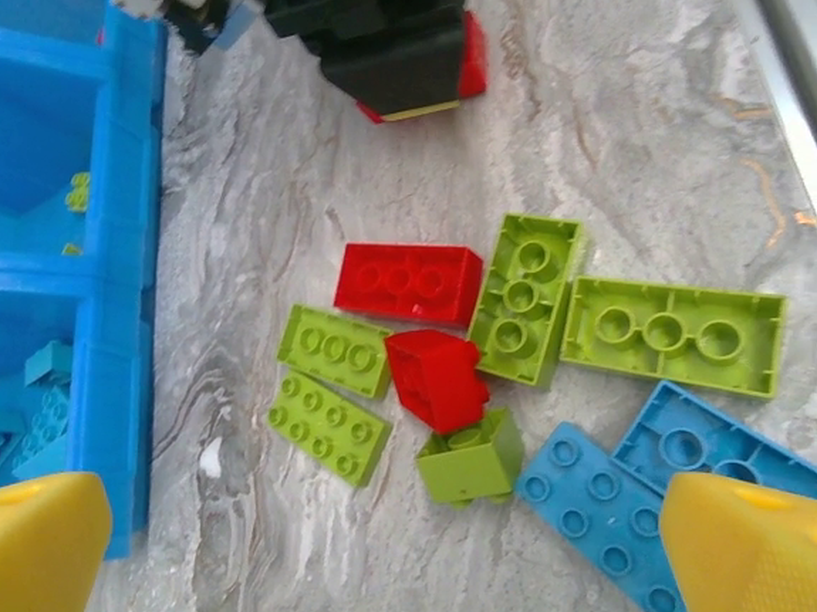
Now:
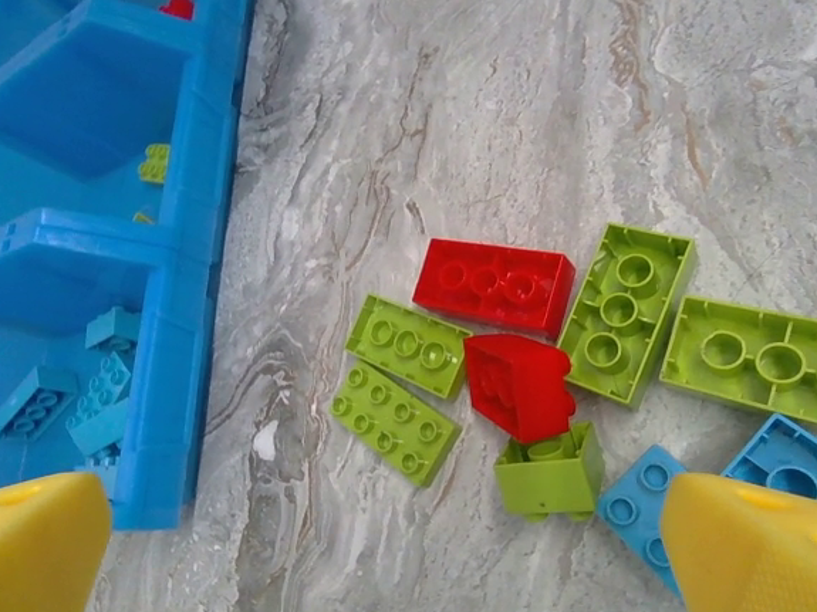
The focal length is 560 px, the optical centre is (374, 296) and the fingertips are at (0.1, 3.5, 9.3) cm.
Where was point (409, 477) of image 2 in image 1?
[346, 479]
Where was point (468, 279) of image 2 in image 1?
[382, 279]
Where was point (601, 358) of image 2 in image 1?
[512, 344]
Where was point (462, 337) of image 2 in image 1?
[383, 337]
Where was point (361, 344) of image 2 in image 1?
[292, 353]
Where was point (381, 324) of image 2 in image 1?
[309, 331]
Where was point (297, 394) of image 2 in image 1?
[238, 408]
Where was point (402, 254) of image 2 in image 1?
[325, 261]
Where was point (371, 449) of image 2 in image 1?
[310, 455]
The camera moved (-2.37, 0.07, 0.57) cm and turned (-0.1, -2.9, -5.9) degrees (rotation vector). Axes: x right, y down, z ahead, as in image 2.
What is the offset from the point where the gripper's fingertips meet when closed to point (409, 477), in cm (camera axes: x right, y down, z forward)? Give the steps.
Same point in image 1: (346, 479)
Lens distortion: small
Without the rotation = (346, 479) rotated by (0.1, 2.9, 5.9) degrees = (356, 475)
Shift in x = 356 - 409 = -53 px
Pixels from centre = 356 - 374 = -18 px
Depth = (focal length × move right - pixels from centre × move ahead) / shift = (560 × (-2.37) - (-18) × 0.57) / (-53) = (-1327.2 - (-10.26)) / (-53) = -1316.94 / (-53) = 24.8 cm
Right of the camera = (x - centre x) × depth / focal length = (409 - 374) × 24.8 / 560 = 1.6 cm
Down from the camera = (y - centre y) × depth / focal length = (477 - 296) × 24.8 / 560 = 8.0 cm
Offset = (right, down, depth) - fingertips = (1.6, 8.0, 24.8) - (0.1, 3.5, 9.3) = (1.5, 4.5, 15.5) cm
If I closed now, would that point be between the fingertips? no
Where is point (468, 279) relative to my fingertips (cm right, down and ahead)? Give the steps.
Same point in image 1: (382, 279)
Lens distortion: small
Without the rotation = (382, 279) rotated by (0.1, 2.9, 5.9) degrees = (412, 280)
Shift in x = 412 - 468 = -56 px
Pixels from centre = 412 - 374 = 38 px
Depth = (focal length × move right - pixels from centre × move ahead) / shift = (560 × (-2.37) - 38 × 0.57) / (-56) = (-1327.2 - 21.66) / (-56) = -1348.86 / (-56) = 24.1 cm
Right of the camera = (x - centre x) × depth / focal length = (468 - 374) × 24.1 / 560 = 4.0 cm
Down from the camera = (y - centre y) × depth / focal length = (279 - 296) × 24.1 / 560 = -0.7 cm
Offset = (right, down, depth) - fingertips = (4.0, -0.7, 24.1) - (0.1, 3.5, 9.3) = (3.9, -4.2, 14.8) cm
If I closed now, would that point be between the fingertips? no
